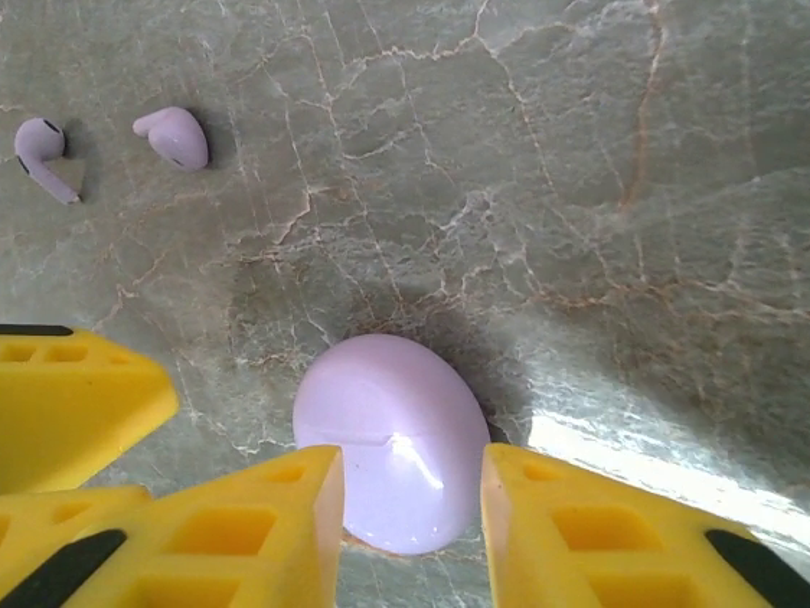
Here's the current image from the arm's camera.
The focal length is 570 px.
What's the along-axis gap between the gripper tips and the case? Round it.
0.02 m.
